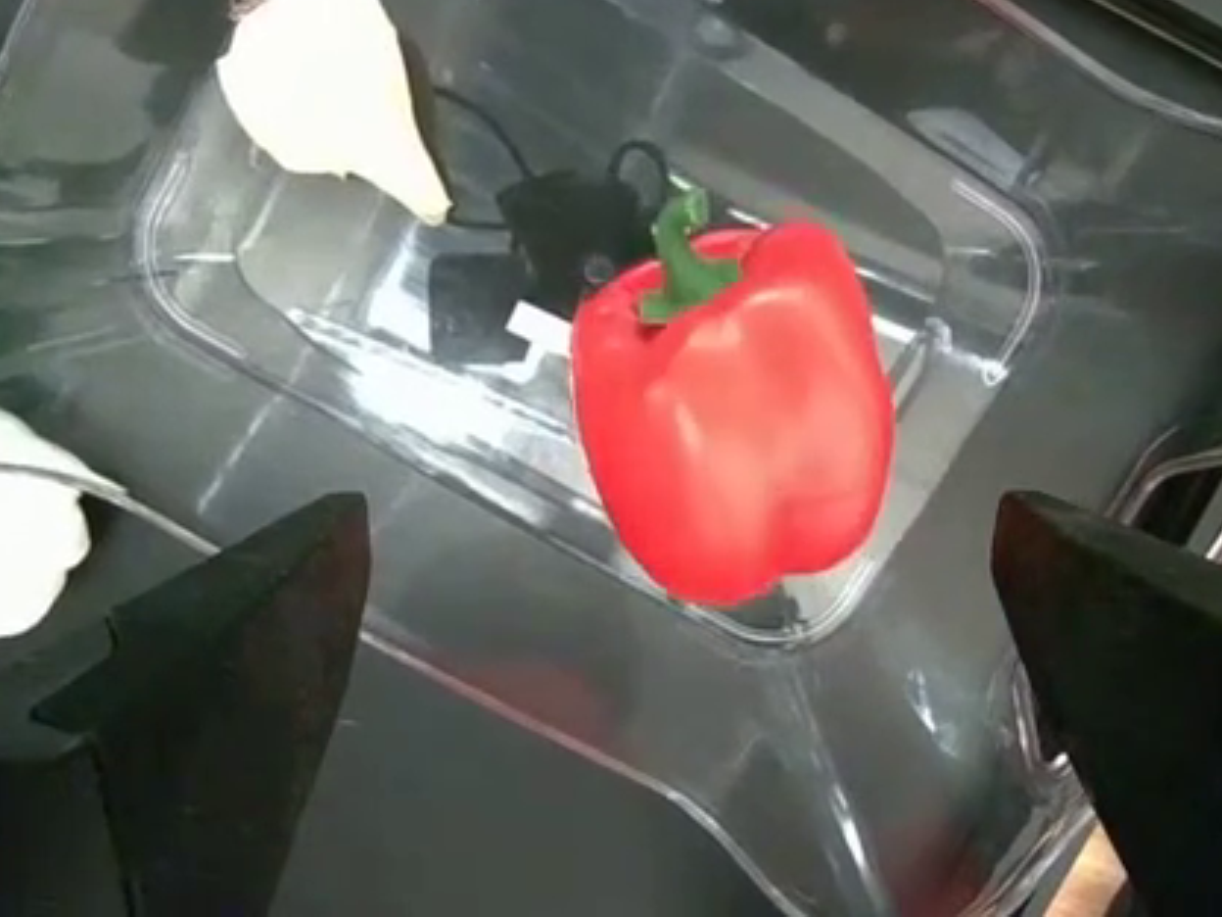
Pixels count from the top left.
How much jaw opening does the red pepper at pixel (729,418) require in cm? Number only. 6.9
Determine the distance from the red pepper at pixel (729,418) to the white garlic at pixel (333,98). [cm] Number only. 12.2
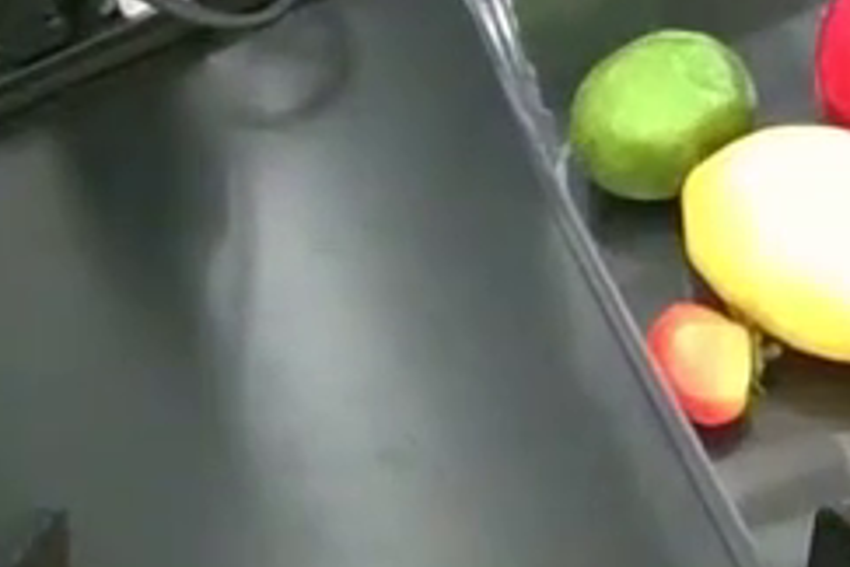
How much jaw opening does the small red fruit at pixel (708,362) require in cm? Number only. 3.3
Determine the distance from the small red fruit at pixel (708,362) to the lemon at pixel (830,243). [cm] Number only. 4.3
